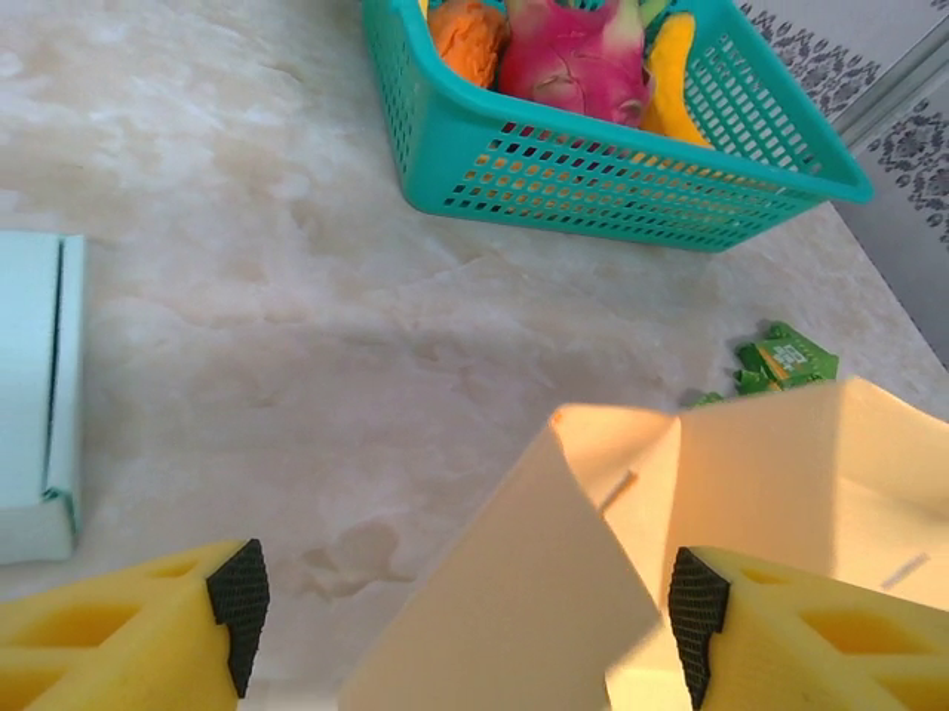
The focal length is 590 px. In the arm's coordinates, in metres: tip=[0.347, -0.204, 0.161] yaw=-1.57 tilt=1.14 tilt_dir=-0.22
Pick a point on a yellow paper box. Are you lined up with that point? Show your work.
Yellow paper box: at (822, 477)
Going straight down, the gripper lands at: (284, 683)
Offset right in the picture ≈ 0.063 m
Offset up in the picture ≈ 0.020 m
Picture right, in the arm's axes = (cos(yaw), sin(yaw)) = (cos(-1.57), sin(-1.57)) = (0.001, -1.000)
Picture up, in the arm's axes = (-sin(yaw), cos(yaw)) = (1.000, 0.001)
Move = offset right · picture right + offset up · picture up = 0.063 · (0.001, -1.000) + 0.020 · (1.000, 0.001) = (0.020, -0.063) m
Goal = tip + move = (0.347, -0.204) + (0.020, -0.063) = (0.367, -0.267) m
Length of the move = √(0.020² + (-0.063)²) = 0.066 m
Lined up (within 0.02 m)? 0.066 ≥ 0.02, so no
